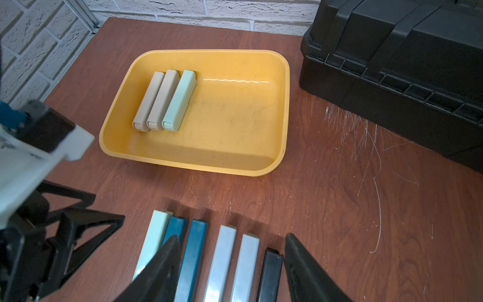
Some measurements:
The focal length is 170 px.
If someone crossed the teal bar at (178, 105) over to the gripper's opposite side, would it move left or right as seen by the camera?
Right.
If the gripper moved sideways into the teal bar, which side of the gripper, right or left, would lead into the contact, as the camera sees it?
Left.
